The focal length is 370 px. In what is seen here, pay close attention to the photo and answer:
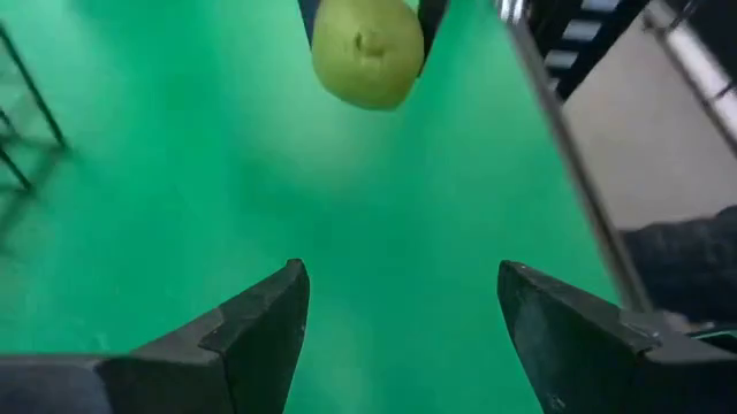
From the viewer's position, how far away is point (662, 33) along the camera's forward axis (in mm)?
1987

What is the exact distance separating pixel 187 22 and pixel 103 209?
0.160 metres

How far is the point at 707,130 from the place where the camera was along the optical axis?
162.4 cm

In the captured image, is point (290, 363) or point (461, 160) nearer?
point (290, 363)

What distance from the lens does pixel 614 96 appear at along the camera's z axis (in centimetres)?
163.7

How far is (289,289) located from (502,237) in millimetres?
163

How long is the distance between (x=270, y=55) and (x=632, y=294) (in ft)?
0.915

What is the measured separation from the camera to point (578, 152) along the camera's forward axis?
0.885ft

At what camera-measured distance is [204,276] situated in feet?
0.581

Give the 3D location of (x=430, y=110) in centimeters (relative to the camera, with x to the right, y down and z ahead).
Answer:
(4.1, -7.1, 26.4)

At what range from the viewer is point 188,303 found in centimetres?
17.0

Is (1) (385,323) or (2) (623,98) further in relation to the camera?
(2) (623,98)

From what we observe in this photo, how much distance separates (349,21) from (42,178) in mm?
181

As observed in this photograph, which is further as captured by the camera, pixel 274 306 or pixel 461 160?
pixel 461 160

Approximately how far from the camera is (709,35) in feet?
6.019

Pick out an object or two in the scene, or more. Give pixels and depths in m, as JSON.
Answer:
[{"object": "fruit", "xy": [369, 52], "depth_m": 0.123}]

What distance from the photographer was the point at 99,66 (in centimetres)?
23.4

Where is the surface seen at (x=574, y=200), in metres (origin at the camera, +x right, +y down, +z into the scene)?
(0.133, -0.007, 0.243)
